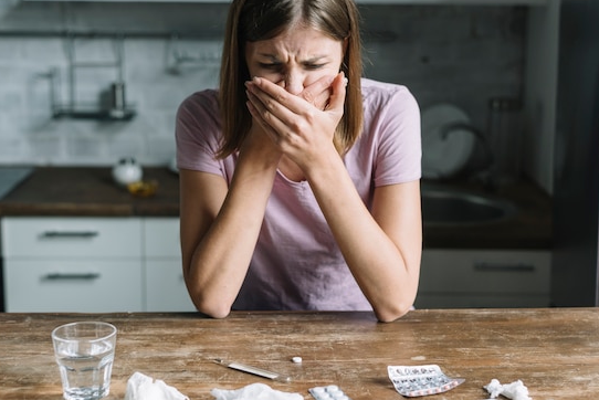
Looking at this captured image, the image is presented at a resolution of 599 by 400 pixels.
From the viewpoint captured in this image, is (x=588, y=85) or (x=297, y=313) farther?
(x=588, y=85)

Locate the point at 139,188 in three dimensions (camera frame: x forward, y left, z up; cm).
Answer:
(291, 52, 4)

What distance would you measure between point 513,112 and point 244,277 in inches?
77.8

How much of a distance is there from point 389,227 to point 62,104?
216cm

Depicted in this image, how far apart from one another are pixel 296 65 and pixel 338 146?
22cm

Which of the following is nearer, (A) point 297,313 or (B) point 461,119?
(A) point 297,313

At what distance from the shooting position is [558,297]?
252 centimetres

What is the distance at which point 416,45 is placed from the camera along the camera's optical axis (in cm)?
341

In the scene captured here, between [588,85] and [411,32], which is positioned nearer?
[588,85]

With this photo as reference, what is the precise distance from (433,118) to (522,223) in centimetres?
73

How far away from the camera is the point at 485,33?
3.41 m

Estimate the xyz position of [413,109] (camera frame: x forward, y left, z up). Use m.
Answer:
(1.75, -0.22, 0.18)

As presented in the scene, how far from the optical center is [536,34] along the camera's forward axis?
327 centimetres

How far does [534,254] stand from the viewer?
268 centimetres

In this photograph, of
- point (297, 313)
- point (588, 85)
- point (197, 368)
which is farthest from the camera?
point (588, 85)

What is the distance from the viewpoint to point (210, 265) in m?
1.56

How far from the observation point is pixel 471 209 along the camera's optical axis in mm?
3128

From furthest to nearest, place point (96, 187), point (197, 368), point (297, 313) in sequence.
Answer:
point (96, 187), point (297, 313), point (197, 368)

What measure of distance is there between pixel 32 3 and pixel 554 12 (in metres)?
1.91

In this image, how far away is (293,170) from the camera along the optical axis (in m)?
1.75

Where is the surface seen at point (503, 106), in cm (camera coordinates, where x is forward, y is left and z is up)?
(342, -78, 36)

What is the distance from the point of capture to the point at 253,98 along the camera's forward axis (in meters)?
1.53

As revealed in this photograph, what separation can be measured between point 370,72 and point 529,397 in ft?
7.63
